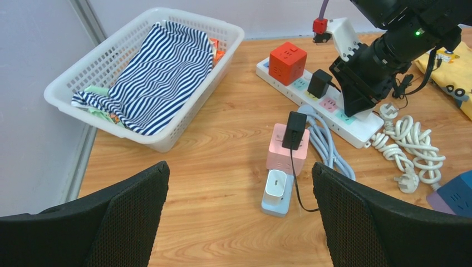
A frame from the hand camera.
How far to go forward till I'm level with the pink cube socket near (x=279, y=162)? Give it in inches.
5.4in

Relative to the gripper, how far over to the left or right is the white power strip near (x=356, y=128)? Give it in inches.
right: 8.8in

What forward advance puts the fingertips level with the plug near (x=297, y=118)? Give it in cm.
16.4cm

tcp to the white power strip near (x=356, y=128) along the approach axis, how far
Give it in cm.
23.6cm

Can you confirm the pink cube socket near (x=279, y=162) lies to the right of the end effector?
yes

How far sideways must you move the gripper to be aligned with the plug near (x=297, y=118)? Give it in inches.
right: 3.2in

